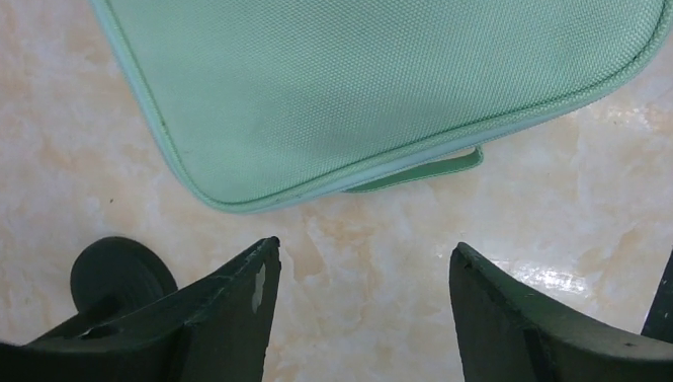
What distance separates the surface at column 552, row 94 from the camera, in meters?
0.178 m
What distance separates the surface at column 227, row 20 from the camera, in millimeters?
214 mm
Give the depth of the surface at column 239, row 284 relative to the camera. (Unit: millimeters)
104 mm
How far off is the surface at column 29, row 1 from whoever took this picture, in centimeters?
36.2 cm
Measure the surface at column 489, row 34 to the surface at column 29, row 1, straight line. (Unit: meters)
0.369 m
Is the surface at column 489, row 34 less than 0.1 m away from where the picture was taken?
no
